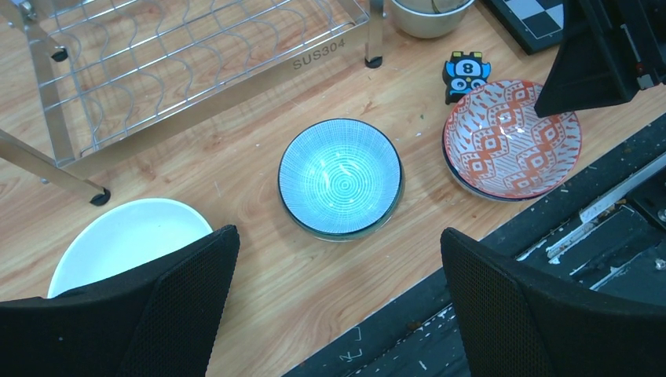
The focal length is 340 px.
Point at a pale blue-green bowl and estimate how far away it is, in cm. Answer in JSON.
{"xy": [340, 177], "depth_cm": 33.6}
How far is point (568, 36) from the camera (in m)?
0.24
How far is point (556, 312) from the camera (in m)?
0.07
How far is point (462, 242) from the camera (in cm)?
12.4
